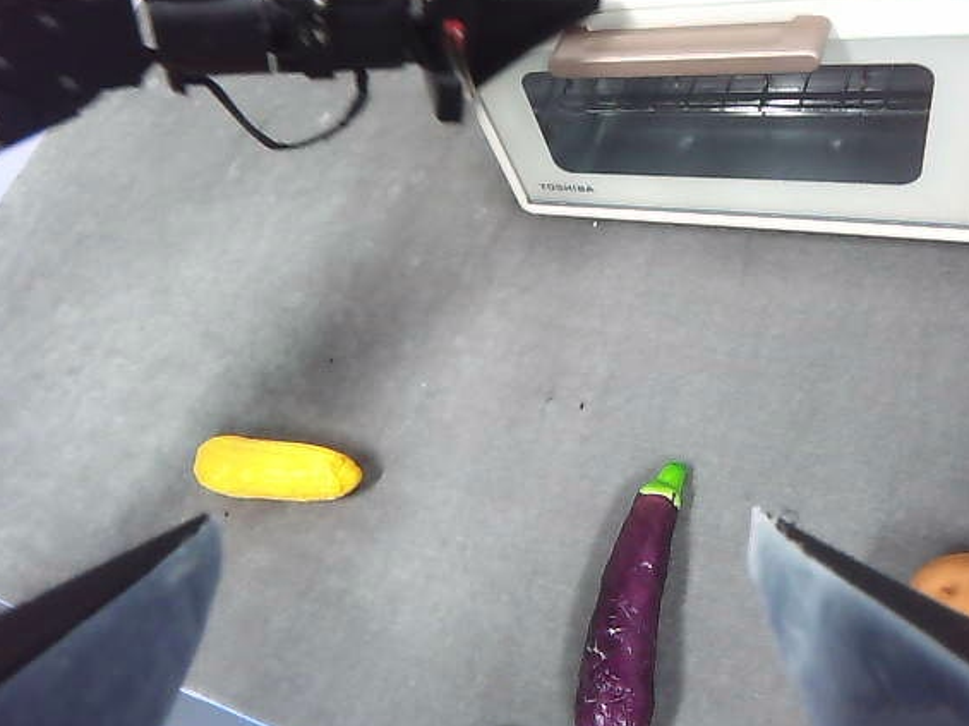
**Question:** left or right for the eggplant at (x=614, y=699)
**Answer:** Right.

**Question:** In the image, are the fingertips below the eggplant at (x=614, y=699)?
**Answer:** No.

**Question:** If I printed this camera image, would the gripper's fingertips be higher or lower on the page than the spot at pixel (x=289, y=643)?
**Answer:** Higher.

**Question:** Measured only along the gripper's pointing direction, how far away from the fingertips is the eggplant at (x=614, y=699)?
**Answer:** 194 mm.

